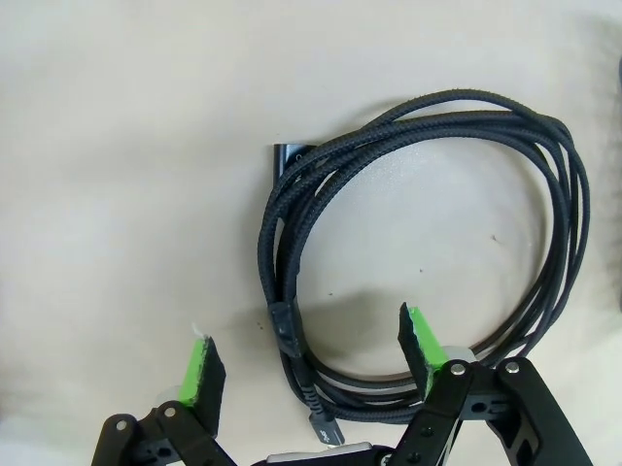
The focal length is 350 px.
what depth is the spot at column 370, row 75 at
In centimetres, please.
Around 13.8 cm
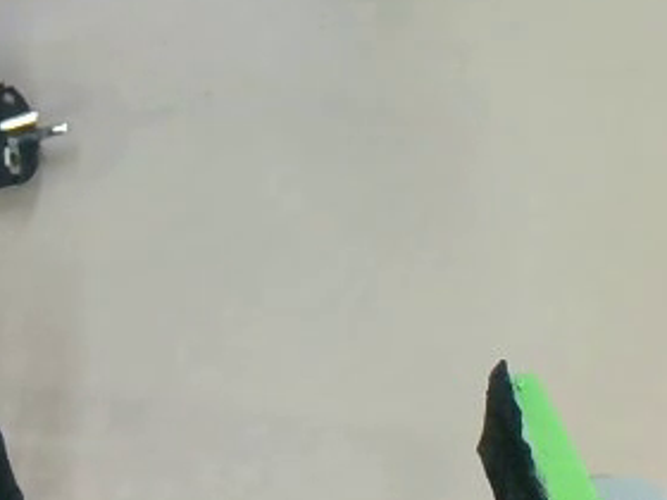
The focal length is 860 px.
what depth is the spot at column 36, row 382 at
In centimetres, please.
Around 31.2 cm
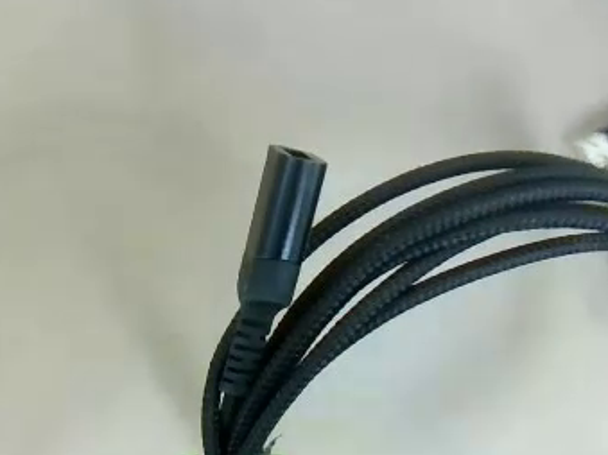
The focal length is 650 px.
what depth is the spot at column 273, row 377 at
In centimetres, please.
Around 12.7 cm
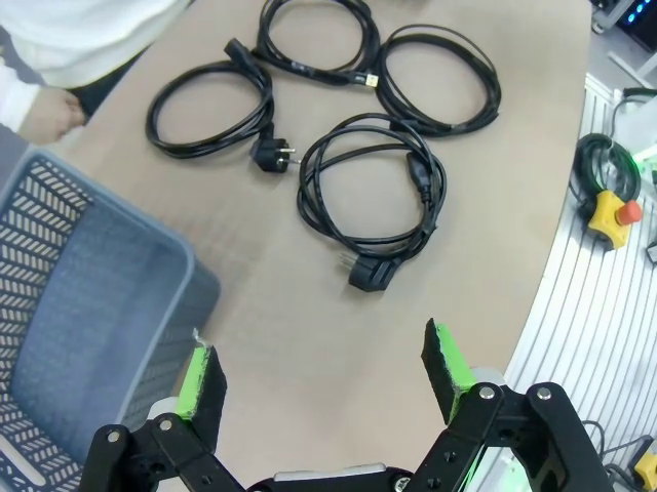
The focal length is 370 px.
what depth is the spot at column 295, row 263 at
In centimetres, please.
Around 37.8 cm
